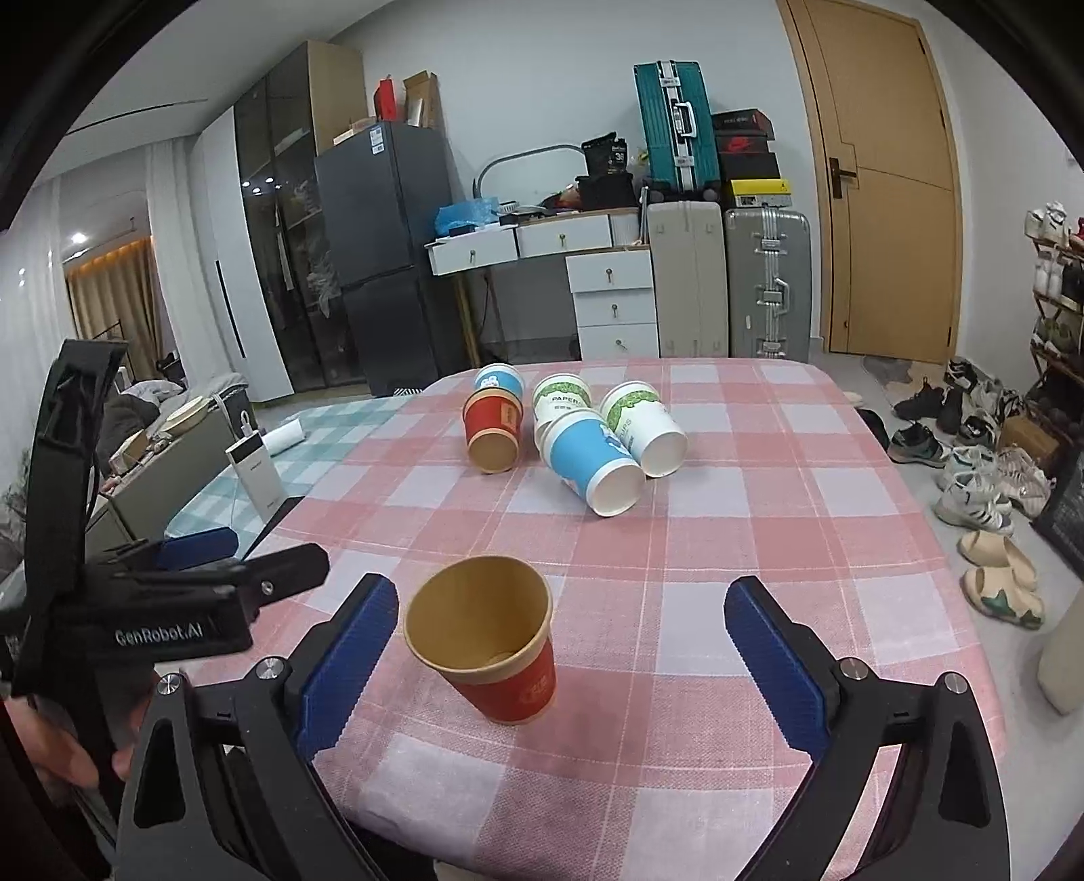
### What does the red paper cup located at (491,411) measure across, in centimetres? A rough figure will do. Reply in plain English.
Side to side, the width of the red paper cup located at (491,411) is about 6 centimetres.

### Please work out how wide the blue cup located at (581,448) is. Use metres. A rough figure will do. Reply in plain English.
From the image, the width of the blue cup located at (581,448) is estimated at 0.06 metres.

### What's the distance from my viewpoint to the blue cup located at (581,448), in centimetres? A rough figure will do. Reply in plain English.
Measured from the camera, the blue cup located at (581,448) is 36 centimetres away.

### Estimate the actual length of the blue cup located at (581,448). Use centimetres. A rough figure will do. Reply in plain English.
Measured along its longest side, the blue cup located at (581,448) is about 10 centimetres.

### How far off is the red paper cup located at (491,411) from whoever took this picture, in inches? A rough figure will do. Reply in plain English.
The red paper cup located at (491,411) is at a depth of 18 inches.

